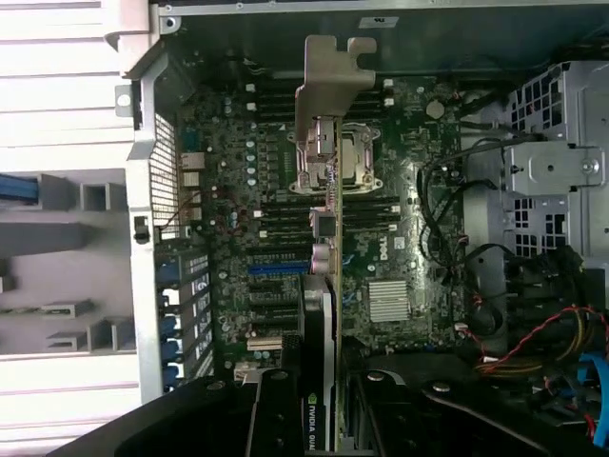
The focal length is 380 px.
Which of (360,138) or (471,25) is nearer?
(471,25)

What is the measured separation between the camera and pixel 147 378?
26.4 cm

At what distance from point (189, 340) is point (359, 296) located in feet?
0.608

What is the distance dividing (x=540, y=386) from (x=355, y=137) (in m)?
0.299

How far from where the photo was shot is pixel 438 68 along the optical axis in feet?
1.312

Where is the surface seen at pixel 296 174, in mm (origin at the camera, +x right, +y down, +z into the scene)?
(-8, -64, 412)

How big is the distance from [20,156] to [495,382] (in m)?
0.563

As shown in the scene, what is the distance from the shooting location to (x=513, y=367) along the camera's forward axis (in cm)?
34.1

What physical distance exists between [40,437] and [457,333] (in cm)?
49.5

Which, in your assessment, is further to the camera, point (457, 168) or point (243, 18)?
point (457, 168)

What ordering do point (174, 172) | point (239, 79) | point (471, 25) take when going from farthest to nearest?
point (239, 79) → point (174, 172) → point (471, 25)

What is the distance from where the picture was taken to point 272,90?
407mm

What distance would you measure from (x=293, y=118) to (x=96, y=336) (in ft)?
1.032

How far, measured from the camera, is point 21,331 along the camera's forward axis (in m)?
0.423

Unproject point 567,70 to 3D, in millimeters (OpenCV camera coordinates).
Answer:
(244, -150, 342)

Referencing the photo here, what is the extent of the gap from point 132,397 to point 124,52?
368 mm

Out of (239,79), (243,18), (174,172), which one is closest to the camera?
(243,18)

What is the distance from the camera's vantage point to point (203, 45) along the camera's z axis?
316 mm

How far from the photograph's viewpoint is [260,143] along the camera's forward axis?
1.347 feet

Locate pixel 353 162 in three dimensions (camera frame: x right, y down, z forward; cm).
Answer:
(5.4, -7.7, 40.9)

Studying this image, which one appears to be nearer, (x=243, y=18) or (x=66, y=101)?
(x=243, y=18)

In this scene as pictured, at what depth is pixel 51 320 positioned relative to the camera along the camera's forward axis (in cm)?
42.2

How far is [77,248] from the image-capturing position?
0.420m
